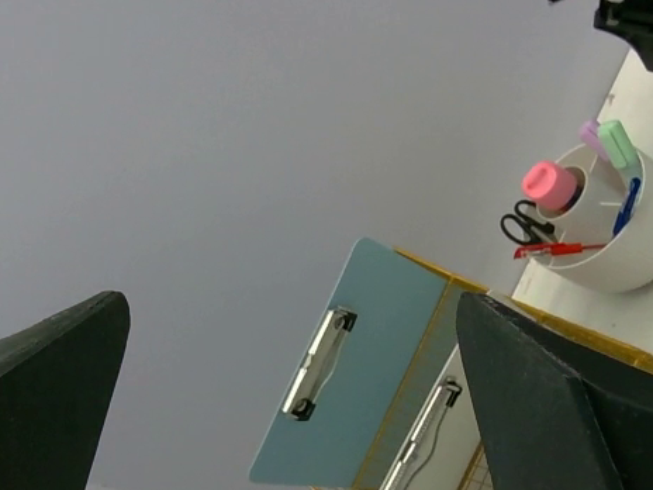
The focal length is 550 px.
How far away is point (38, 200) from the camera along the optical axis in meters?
0.55

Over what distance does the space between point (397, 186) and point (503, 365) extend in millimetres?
562

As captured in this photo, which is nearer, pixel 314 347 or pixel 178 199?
pixel 314 347

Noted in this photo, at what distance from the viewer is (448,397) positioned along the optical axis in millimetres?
346

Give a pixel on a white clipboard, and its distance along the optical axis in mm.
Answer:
(417,454), 349 mm

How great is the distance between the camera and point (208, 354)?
62.8 cm

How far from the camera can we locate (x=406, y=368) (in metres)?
0.51

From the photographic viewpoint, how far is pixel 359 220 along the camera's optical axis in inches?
25.97

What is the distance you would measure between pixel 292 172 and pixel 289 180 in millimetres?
10

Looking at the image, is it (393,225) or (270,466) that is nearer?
(270,466)

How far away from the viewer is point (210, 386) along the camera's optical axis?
24.98 inches

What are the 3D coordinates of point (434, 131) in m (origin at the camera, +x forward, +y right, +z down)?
(0.672, 0.130, -0.138)

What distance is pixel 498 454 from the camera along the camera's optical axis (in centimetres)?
11.9

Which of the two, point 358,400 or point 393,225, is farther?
point 393,225

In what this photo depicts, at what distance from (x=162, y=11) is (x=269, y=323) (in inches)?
14.10

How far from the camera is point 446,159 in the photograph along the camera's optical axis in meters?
0.68

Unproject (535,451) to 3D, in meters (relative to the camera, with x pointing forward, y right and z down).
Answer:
(0.099, 0.038, 0.037)

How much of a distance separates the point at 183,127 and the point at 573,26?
508 mm
